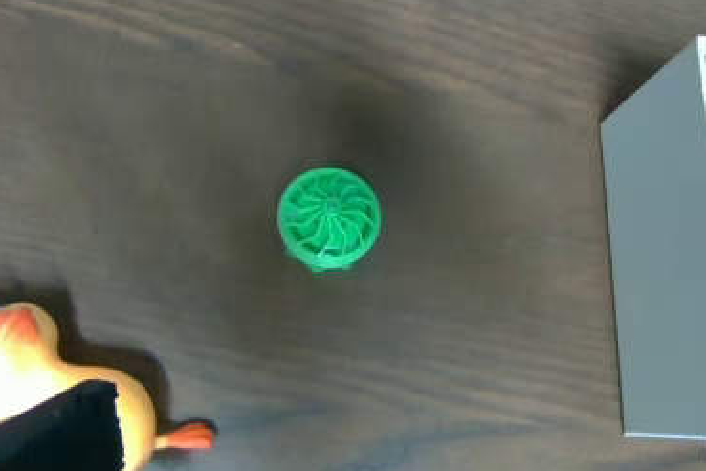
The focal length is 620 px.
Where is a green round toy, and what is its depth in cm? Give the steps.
Pixel: (330, 221)
Endpoints: (329, 167), (329, 270)
Apparent size = 270 - 167 = 103 px
True size ≈ 5.3 cm
Depth = focal length * true size / apparent size = 620 * 5.3 / 103 = 31.9 cm
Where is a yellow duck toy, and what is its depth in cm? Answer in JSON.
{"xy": [12, 378], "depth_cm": 24.8}
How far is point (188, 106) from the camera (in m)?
0.344
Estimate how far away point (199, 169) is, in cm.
33.4
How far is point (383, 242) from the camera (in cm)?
34.2
